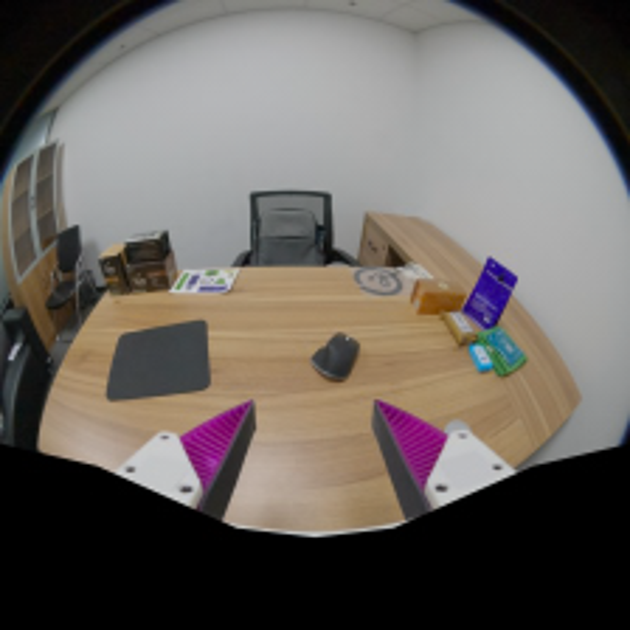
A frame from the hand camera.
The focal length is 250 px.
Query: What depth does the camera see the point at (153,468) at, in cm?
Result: 6.6 cm, roughly.
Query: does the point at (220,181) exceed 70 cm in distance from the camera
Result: yes
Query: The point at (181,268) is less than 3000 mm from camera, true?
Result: yes
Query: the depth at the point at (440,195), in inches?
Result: Maybe 52.1 in.
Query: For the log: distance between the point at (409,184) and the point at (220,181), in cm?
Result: That's roughly 144.4 cm.
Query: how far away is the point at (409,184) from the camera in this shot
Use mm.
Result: I'd say 1664 mm.
